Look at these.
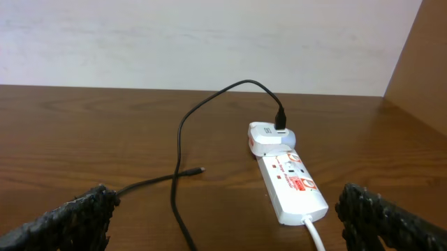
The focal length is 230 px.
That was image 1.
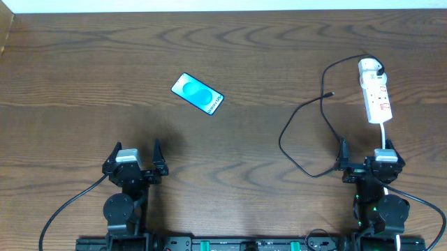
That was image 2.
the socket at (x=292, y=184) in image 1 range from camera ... 29.1 centimetres
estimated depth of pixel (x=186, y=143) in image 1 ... 40.5 centimetres
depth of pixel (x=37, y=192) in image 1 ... 29.4 centimetres
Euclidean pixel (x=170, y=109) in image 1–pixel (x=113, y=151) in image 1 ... 16.7 centimetres
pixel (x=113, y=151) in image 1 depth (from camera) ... 37.3 centimetres
